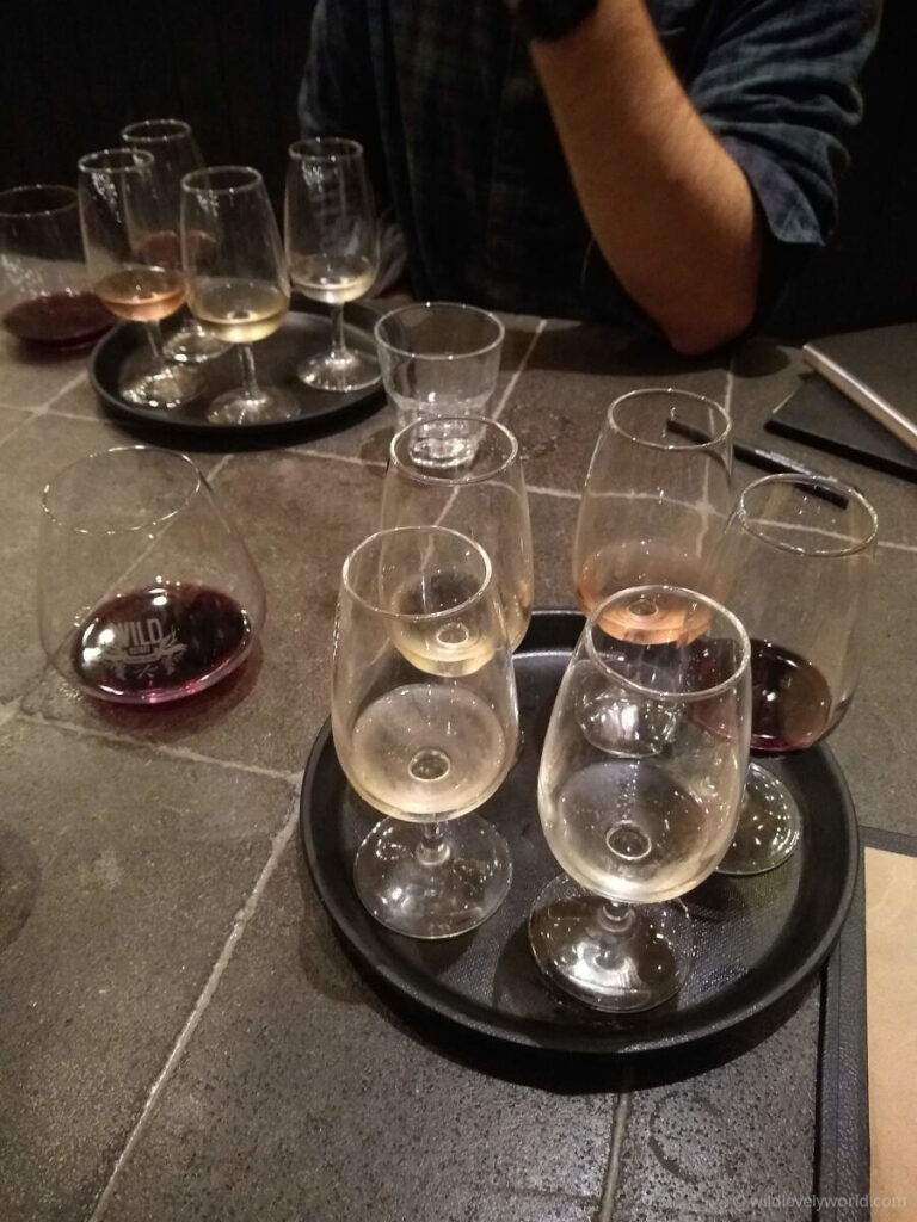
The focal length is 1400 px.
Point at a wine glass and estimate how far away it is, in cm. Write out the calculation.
Location: (640, 795)
Endpoints: (599, 1007), (676, 590)
Size in pixels = √((676 − 599)² + (1007 − 590)²) = 424 px
True size ≈ 16.5 cm
Depth = focal length × true size / size in pixels = 1400 × 16.5 / 424 = 54.5 cm
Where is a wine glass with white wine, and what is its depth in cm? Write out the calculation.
Location: (238, 281)
Endpoints: (220, 167), (257, 421)
Size in pixels = √((257 − 220)² + (421 − 167)²) = 257 px
True size ≈ 16.2 cm
Depth = focal length × true size / size in pixels = 1400 × 16.2 / 257 = 88.2 cm
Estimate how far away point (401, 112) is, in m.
1.181
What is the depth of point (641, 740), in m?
0.534
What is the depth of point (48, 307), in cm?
100.0
